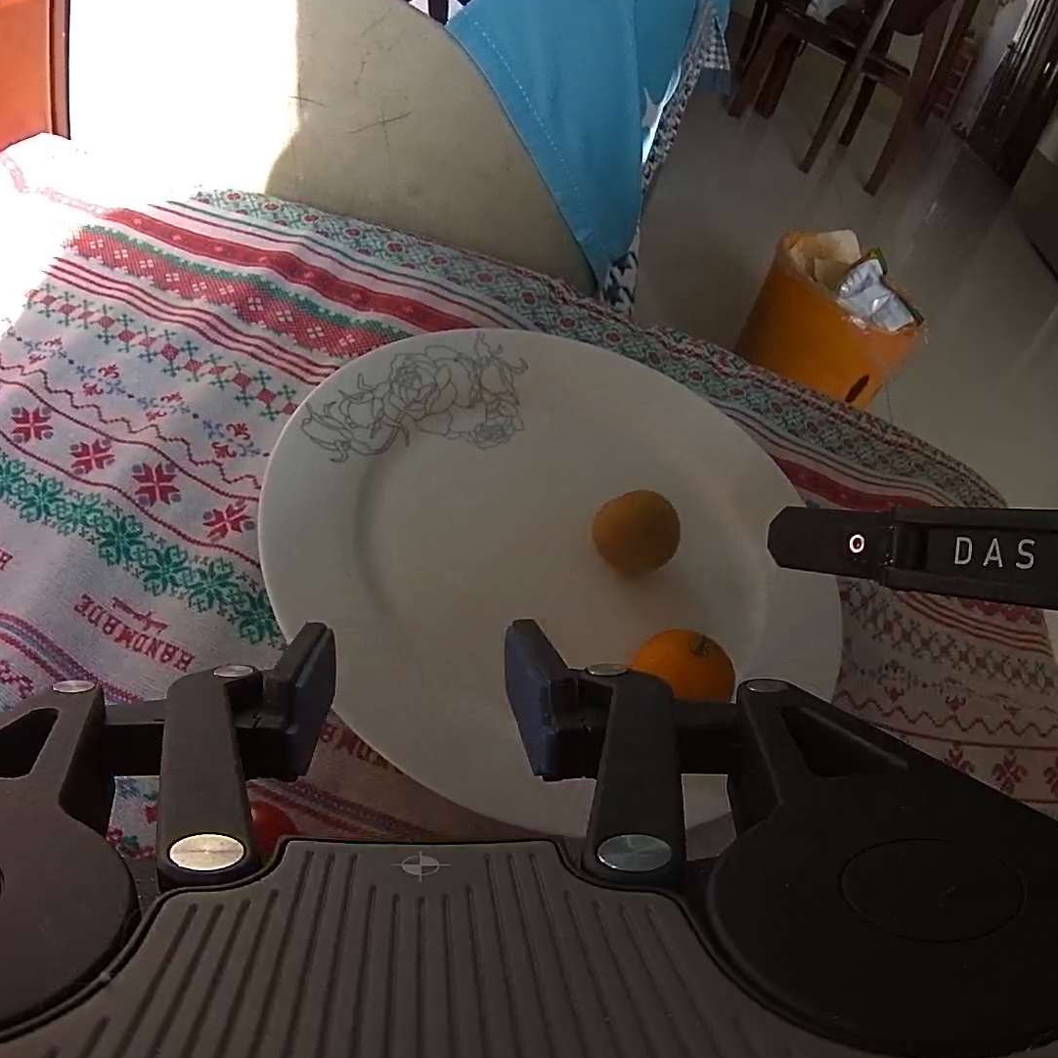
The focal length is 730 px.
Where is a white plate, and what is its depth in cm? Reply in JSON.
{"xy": [434, 488], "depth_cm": 24.8}
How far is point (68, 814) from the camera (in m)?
0.07
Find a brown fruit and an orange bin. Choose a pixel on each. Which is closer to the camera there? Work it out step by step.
Brown fruit: pixel (636, 532), depth ≈ 22.9 cm
Orange bin: pixel (799, 333), depth ≈ 66.9 cm
Comparison: 22.9 < 66.9
Answer: brown fruit
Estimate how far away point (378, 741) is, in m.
0.18
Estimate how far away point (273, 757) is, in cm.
9.9
